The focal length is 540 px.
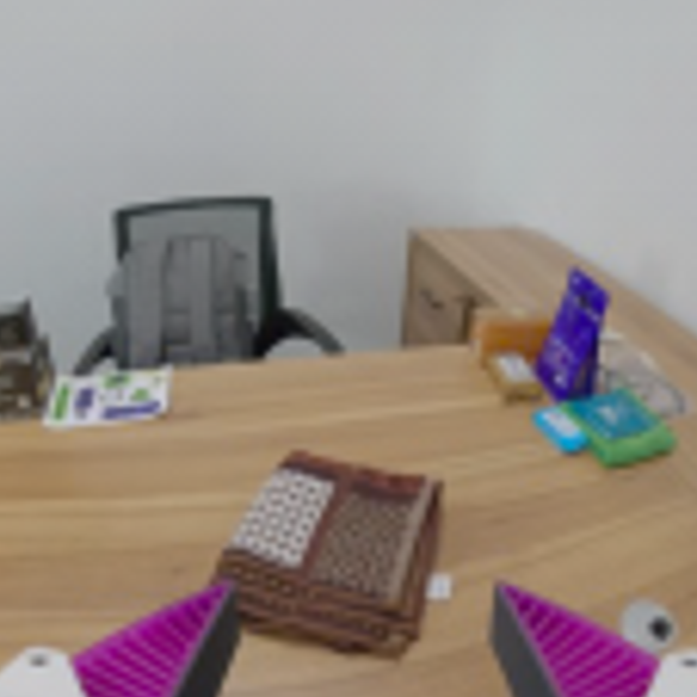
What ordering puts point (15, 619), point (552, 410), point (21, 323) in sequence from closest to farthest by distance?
point (15, 619) → point (21, 323) → point (552, 410)

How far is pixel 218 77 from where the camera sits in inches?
61.03

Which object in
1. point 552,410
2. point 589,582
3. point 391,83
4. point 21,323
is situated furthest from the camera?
point 391,83

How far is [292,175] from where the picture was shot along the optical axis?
1.78 m

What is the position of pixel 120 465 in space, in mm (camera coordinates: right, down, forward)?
(-288, 142, 624)

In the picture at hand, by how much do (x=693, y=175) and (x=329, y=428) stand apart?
1061mm

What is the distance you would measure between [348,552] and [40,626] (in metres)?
0.32

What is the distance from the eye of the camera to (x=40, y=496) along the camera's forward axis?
22.02 inches

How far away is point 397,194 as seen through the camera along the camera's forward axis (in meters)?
1.92

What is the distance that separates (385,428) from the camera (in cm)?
72.1

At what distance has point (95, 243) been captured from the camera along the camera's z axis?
167.2 centimetres

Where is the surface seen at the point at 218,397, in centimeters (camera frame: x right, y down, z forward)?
(-18.9, 7.0, 77.2)

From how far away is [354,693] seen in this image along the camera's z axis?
0.38 meters

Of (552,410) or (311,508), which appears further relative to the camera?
(552,410)

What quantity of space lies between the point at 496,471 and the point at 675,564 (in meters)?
0.26

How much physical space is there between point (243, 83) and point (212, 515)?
1475 mm

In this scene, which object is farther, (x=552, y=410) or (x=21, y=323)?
(x=552, y=410)

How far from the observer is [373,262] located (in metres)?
2.00

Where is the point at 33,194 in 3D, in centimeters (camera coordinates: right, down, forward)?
(-105.0, -53.0, 152.7)

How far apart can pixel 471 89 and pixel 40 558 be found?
194.2 centimetres

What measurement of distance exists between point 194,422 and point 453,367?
424 millimetres

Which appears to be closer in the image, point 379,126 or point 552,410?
point 552,410

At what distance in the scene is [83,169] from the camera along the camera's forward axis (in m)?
1.55
